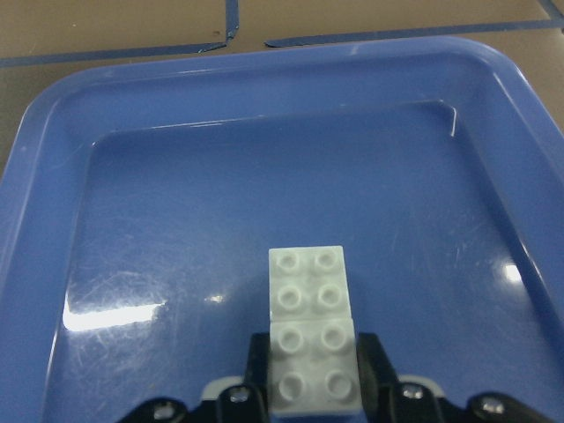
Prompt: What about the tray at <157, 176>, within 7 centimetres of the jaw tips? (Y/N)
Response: N

